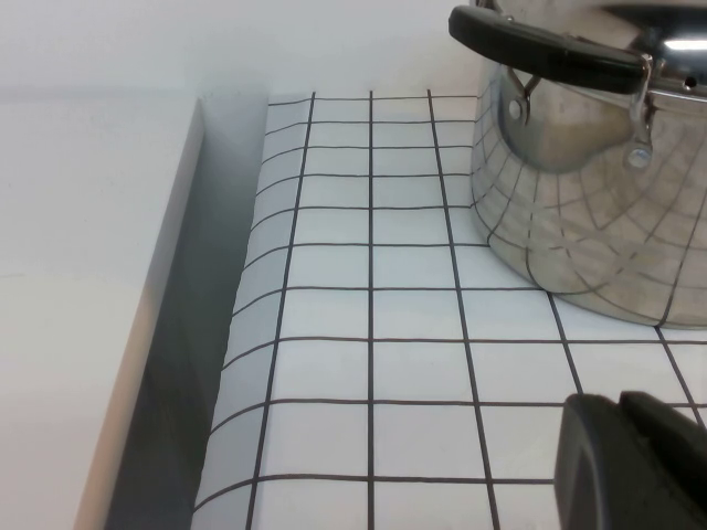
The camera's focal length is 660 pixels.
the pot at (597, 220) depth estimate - 32 cm
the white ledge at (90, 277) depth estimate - 39 cm
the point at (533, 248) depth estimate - 36 cm
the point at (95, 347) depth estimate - 35 cm
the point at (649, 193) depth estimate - 30 cm
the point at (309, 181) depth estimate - 47 cm
